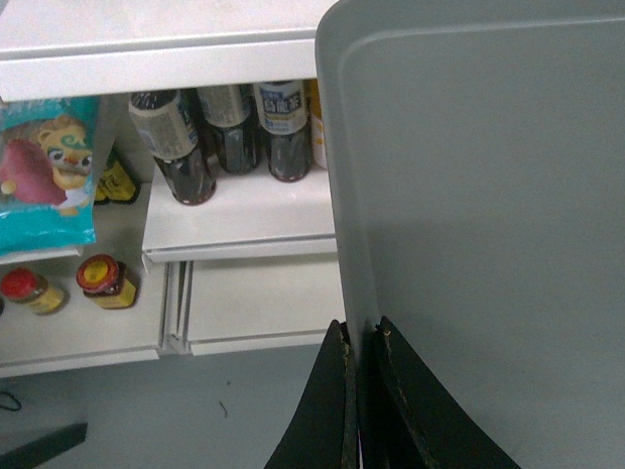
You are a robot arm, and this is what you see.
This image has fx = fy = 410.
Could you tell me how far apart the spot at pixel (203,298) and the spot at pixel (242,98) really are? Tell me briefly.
It's about 0.433 metres.
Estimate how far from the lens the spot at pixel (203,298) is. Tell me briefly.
The spot at pixel (203,298) sits about 0.805 metres away.
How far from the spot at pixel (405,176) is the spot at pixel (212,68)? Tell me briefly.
The distance is about 0.244 metres.
